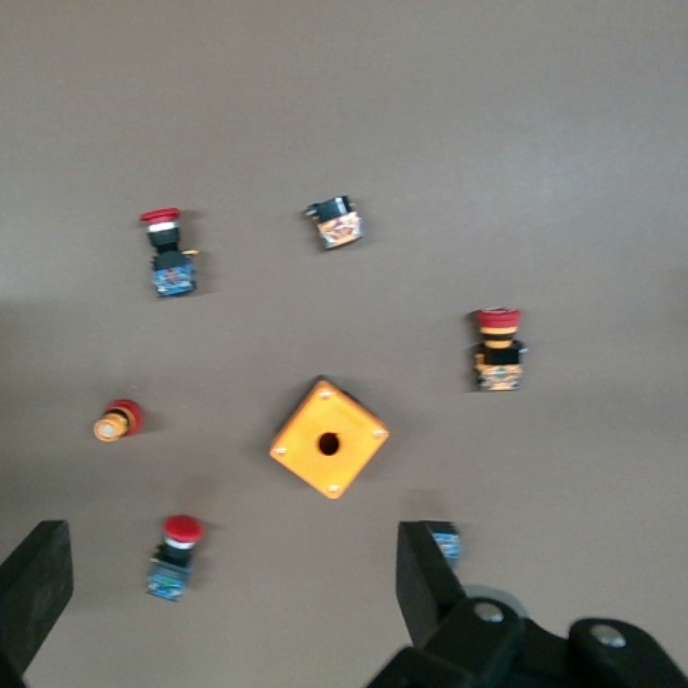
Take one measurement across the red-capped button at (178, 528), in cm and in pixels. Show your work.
True size ≈ 3.8 cm
Endpoints: (164, 528), (202, 528)
Size in pixels = 202 − 164 = 38 px
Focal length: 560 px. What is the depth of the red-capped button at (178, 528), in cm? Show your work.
Depth = focal length × true size ÷ size in pixels = 560 × 3.8 ÷ 38 = 56.0 cm
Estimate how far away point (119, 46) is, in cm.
50.5
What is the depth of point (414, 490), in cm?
55.6
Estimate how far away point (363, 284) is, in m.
0.527
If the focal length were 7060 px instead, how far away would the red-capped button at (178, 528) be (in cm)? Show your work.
Depth = focal length × true size ÷ size in pixels = 7060 × 3.8 ÷ 38 = 706.0 cm
